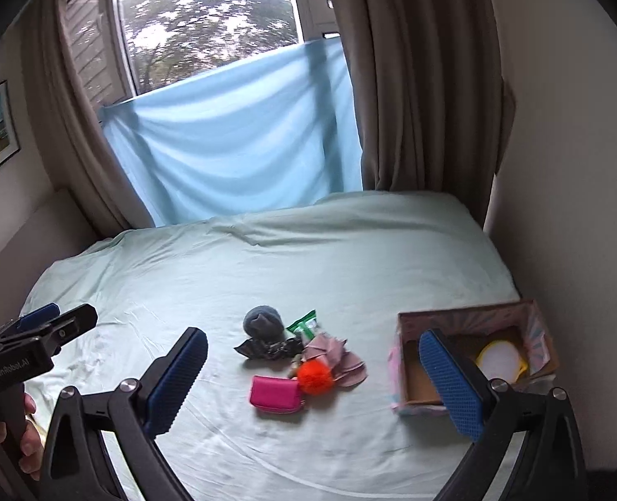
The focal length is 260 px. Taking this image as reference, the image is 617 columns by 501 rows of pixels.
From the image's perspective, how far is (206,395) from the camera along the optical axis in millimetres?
451

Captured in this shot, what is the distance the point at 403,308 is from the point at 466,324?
0.15 m

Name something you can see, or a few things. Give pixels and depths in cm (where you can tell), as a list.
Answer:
- wall (579,183)
- pouch (276,393): 41.4 cm
- open cardboard box (406,347)

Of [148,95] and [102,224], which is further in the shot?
[102,224]

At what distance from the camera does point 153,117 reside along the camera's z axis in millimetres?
890

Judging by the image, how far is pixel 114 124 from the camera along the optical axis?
88.5cm

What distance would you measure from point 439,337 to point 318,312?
49.4cm

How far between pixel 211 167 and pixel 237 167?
12.6cm

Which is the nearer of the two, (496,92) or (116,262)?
(496,92)

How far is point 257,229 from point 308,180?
0.40m

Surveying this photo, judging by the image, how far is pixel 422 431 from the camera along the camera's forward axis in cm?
32.3

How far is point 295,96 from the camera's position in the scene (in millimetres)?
862

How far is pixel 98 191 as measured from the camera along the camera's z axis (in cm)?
91.9

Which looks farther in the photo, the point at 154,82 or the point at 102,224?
the point at 102,224

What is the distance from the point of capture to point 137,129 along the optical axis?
36.30 inches

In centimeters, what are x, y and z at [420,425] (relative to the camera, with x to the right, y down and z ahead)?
(19.7, 30.5, 33.4)

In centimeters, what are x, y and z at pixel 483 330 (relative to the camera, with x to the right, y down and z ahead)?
(35.9, 16.0, 41.0)

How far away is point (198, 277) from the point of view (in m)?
0.74
